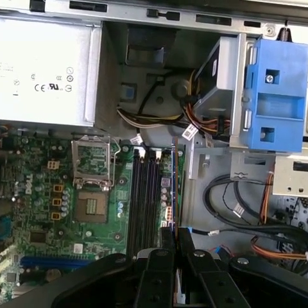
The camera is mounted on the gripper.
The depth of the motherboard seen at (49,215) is 0.338 m.
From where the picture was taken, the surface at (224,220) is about 0.343 m away.
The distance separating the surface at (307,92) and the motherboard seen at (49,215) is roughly 0.324 m.
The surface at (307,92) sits 0.198 m from the camera.
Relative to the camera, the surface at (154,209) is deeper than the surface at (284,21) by 0.145 m.
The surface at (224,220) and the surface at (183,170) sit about 0.088 m from each other.
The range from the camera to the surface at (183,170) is 0.350 m.
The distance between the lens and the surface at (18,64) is 0.193 m.
